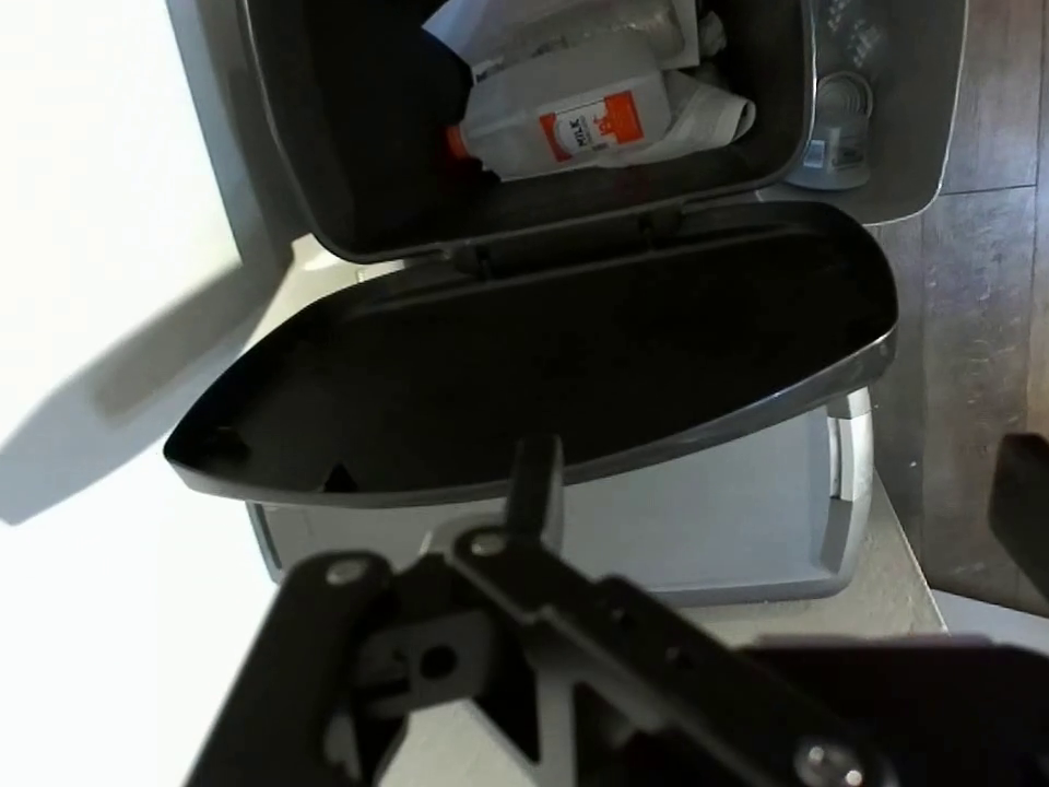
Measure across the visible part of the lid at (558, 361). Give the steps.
True size ≈ 39.7 cm
Edges: (169, 437), (895, 297)
Size in pixels = sqrt((895 - 169)^2 + (437 - 297)^2) = 739 px
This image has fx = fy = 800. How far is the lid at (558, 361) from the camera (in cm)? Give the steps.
Distance from the camera = focal length * true size / size in pixels = 800 * 39.7 / 739 = 43.0 cm
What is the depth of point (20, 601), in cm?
43.6
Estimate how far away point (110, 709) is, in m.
0.497
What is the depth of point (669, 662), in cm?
8.5
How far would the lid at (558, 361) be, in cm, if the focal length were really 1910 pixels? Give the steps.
Distance from the camera = focal length * true size / size in pixels = 1910 * 39.7 / 739 = 102.6 cm
